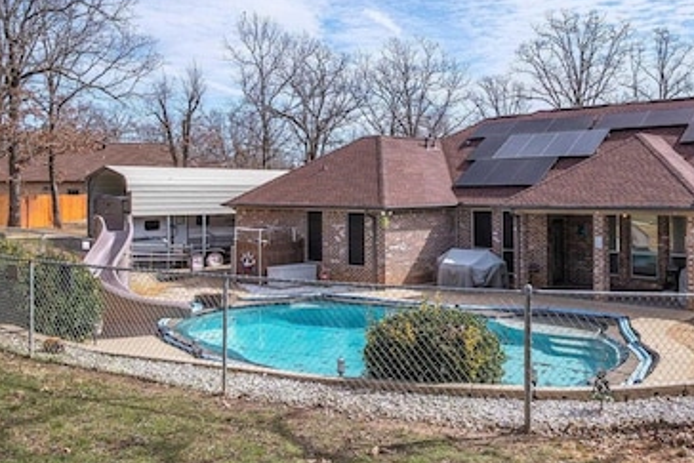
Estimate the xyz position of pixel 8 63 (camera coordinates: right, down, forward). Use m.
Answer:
(-16.23, -8.19, 34.66)

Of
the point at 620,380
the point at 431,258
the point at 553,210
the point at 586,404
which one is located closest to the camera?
the point at 586,404

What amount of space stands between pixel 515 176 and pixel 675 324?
25.6 feet

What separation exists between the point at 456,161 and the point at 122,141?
40689 mm

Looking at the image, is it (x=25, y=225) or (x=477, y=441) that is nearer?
(x=477, y=441)

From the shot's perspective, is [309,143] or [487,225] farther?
[309,143]

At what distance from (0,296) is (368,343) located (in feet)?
25.6

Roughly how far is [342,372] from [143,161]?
48.4m

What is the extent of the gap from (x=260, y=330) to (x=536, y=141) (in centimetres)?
1118

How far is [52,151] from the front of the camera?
36214 millimetres

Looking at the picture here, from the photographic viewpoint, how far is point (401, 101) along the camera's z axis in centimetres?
5276

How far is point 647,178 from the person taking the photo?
16.7 m

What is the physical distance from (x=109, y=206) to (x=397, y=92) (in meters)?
32.0

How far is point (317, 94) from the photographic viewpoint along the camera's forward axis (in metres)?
50.2

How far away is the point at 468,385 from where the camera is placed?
7864mm

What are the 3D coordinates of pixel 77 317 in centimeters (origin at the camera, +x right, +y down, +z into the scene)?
(-476, 150, 1296)

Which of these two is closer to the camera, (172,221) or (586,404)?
(586,404)

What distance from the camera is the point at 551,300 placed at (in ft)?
57.0

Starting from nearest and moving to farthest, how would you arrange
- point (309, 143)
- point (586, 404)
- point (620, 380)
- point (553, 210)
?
1. point (586, 404)
2. point (620, 380)
3. point (553, 210)
4. point (309, 143)

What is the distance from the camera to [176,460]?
5541 millimetres

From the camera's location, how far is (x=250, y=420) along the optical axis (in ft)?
22.1

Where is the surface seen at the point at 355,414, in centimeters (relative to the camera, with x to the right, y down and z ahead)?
(11, 184, 709)

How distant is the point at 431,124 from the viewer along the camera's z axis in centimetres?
5199
